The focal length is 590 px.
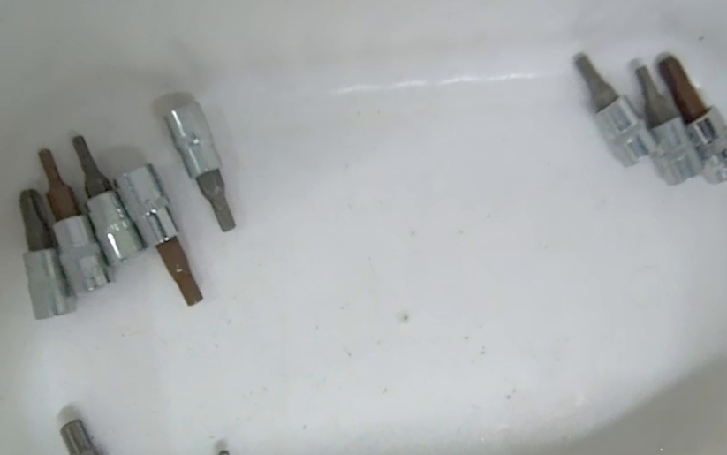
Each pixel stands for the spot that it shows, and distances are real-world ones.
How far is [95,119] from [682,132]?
168mm

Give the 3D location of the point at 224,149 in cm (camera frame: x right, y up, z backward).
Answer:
(-4.0, 2.0, -17.3)

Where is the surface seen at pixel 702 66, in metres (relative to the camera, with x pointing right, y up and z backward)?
(0.100, 0.043, -0.184)

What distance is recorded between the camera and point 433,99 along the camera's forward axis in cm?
17.9

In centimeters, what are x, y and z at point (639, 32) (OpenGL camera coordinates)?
(7.8, 5.1, -17.8)

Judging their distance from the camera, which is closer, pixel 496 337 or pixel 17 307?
pixel 17 307

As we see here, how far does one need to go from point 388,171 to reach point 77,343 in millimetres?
103

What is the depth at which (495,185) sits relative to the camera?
18.3 cm

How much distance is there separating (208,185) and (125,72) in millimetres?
33

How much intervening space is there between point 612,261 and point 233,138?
0.121m

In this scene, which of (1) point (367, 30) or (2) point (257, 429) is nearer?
(1) point (367, 30)

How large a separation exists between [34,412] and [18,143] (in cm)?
7.1

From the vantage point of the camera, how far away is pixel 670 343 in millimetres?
193

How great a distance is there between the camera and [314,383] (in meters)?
0.179

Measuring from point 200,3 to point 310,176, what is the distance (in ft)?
0.204

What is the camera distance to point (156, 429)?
0.174 metres

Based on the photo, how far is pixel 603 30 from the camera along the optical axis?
6.83 inches

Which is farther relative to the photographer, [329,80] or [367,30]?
[329,80]

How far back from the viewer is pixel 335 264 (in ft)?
0.586

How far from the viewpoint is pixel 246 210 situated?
6.88 inches

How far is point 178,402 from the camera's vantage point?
6.88 inches
